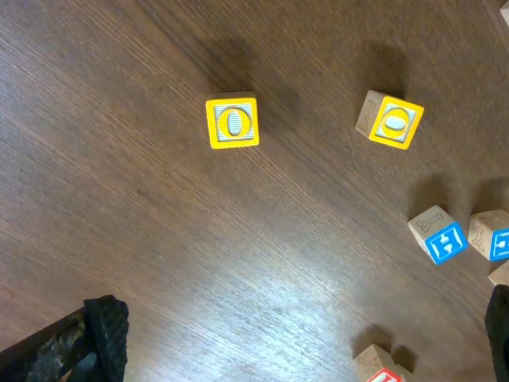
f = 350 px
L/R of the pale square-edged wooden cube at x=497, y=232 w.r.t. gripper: right
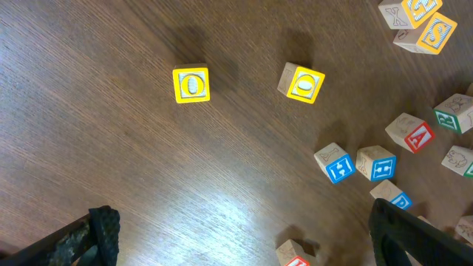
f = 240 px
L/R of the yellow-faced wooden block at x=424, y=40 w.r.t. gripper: right
